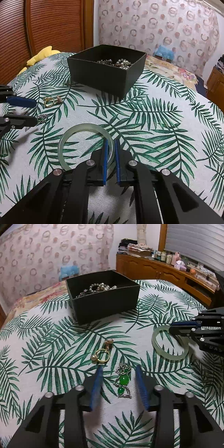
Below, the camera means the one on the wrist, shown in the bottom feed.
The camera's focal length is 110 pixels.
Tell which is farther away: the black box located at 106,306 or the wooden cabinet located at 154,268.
The wooden cabinet sits farther back.
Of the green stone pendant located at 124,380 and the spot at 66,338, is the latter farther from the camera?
yes
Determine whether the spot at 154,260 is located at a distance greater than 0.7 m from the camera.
yes
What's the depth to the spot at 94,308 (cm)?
Maybe 17.5 cm.
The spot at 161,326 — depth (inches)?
It's 7.5 in away.
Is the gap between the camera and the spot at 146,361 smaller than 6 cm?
no
